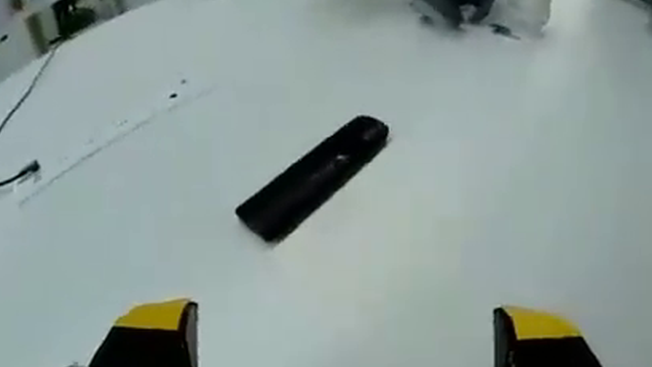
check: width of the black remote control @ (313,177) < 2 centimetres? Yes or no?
no
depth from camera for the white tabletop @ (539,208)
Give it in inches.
approximately 9.6 inches
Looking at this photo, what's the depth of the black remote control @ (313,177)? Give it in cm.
approximately 25.8 centimetres
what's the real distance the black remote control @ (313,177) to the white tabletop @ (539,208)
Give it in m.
approximately 0.188 metres
